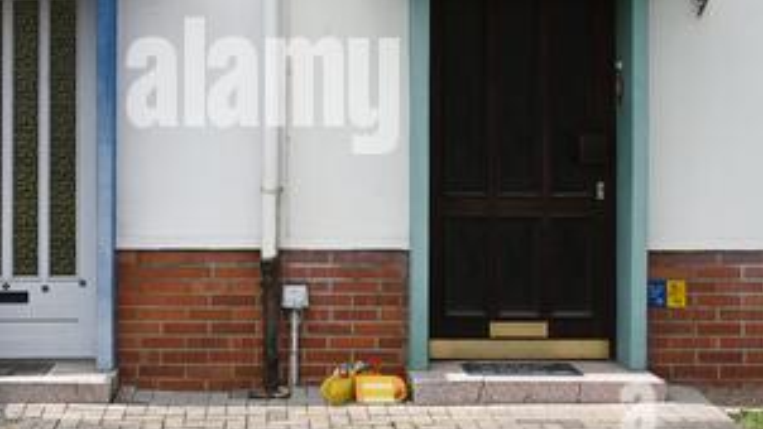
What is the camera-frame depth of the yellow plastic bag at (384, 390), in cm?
755.1
